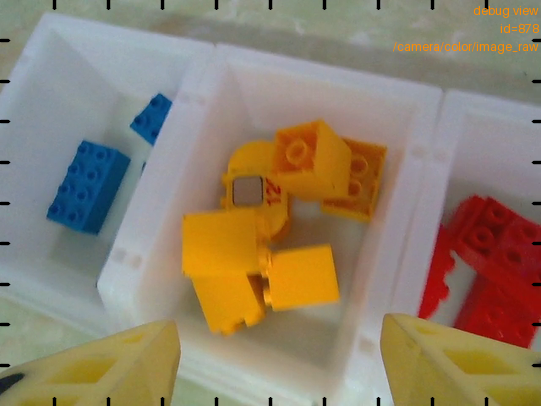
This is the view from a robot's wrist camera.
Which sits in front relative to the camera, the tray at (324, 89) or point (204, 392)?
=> The tray at (324, 89) sits closer.
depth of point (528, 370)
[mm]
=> Approximately 61 mm.
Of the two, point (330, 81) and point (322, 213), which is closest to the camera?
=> Point (330, 81) is nearer the lens.
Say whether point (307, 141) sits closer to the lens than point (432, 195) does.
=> no
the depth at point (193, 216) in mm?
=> It's 172 mm away.
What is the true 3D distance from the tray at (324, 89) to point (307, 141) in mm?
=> Looks like 29 mm.
